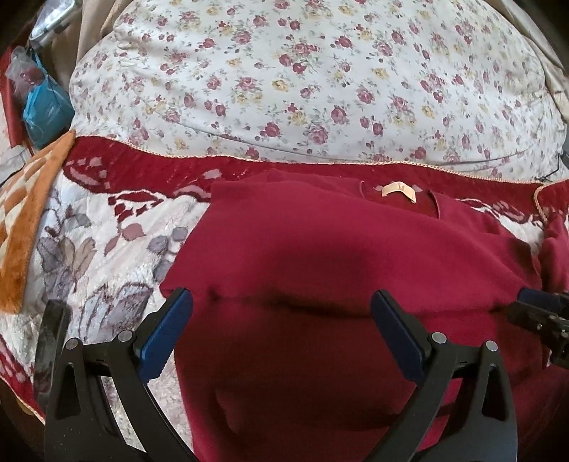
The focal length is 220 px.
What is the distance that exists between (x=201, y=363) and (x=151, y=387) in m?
0.055

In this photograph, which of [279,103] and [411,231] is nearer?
[411,231]

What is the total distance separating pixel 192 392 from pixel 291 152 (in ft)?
1.120

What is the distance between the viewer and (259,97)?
305 mm

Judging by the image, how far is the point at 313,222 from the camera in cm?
16.8

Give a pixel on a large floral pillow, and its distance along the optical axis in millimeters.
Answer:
(302, 82), 289 millimeters

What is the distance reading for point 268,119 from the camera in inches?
12.57

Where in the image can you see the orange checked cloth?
(25, 227)

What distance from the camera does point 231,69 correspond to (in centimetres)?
29.8

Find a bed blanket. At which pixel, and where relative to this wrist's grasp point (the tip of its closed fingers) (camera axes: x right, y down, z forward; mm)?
[107,227], offset (-263, -43, 123)

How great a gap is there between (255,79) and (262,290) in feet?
1.104

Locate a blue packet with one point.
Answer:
(46,114)

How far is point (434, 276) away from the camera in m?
0.154

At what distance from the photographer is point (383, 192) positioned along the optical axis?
0.786 feet

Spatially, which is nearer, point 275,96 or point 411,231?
point 411,231

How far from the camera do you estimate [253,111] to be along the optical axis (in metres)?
0.315

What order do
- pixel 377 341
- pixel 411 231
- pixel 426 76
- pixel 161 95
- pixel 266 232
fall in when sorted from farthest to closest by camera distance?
pixel 161 95 → pixel 426 76 → pixel 411 231 → pixel 266 232 → pixel 377 341

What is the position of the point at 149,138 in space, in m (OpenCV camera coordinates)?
(-0.260, -0.187, 0.345)

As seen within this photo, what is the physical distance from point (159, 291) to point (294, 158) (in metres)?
0.284

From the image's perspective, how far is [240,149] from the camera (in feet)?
1.150

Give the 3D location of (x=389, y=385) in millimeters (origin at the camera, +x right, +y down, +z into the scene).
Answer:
(65, 91, 96)
